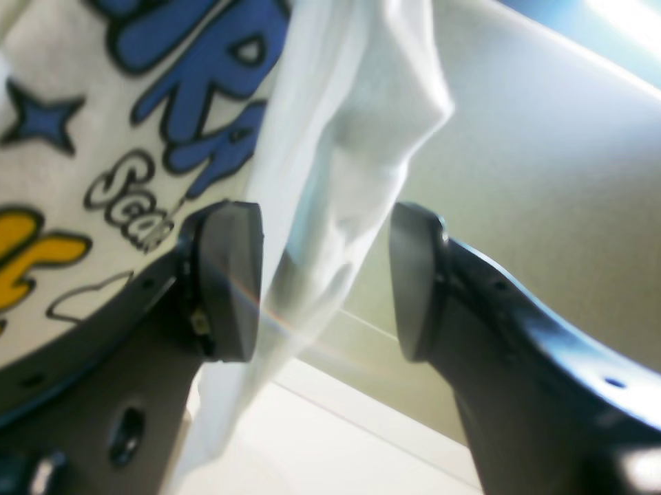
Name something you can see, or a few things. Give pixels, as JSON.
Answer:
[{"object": "t-shirt", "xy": [330, 158]}]

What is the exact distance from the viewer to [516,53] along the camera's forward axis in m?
0.35

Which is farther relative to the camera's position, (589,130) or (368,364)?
(368,364)

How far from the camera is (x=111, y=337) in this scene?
0.210 feet

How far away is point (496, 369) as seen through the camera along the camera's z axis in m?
0.07

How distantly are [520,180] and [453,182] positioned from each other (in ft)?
0.22

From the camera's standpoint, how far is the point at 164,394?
0.253ft

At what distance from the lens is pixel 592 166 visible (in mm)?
369

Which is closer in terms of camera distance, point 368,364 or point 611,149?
point 611,149

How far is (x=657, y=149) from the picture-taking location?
35.4 centimetres

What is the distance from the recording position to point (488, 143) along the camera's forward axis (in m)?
0.38

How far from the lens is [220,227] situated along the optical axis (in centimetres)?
8.9

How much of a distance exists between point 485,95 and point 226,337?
0.37m

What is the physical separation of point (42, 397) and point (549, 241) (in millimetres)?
443

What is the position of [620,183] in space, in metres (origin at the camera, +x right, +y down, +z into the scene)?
(0.293, -0.064, 0.368)

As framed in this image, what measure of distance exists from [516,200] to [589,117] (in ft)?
0.33

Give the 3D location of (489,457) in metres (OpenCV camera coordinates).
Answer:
(0.031, 0.041, 0.071)

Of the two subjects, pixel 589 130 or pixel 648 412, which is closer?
pixel 648 412
